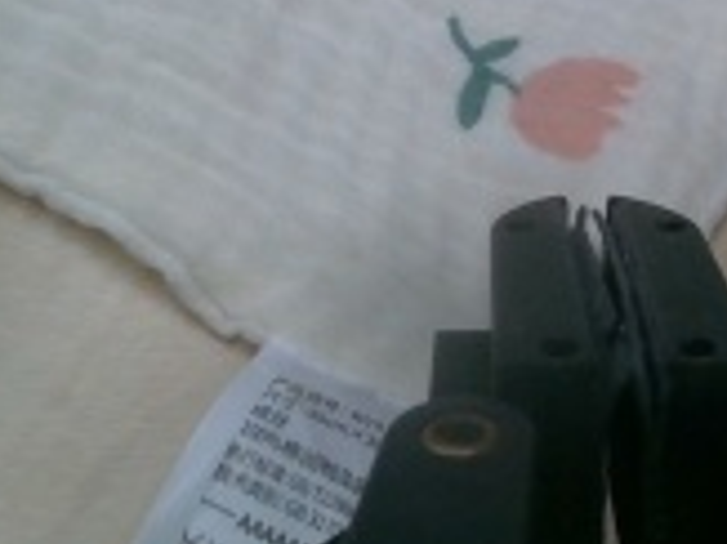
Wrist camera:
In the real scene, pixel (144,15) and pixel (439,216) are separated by 5 centimeters, point to point.
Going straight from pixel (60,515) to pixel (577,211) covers 7 centimeters.
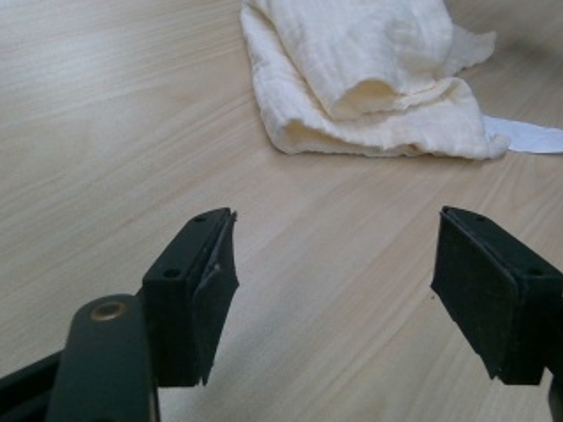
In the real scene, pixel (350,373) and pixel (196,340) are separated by 10 centimeters, point to point.
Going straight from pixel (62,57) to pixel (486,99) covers 28 centimeters.
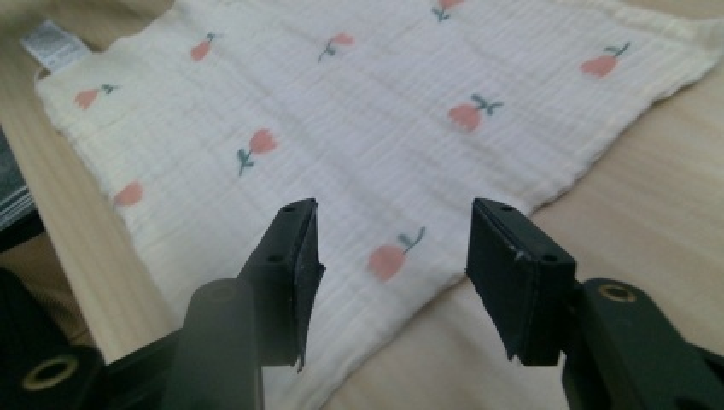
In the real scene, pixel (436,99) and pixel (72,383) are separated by 18 centimeters, point to point.
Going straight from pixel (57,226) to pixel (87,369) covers 18 centimeters.
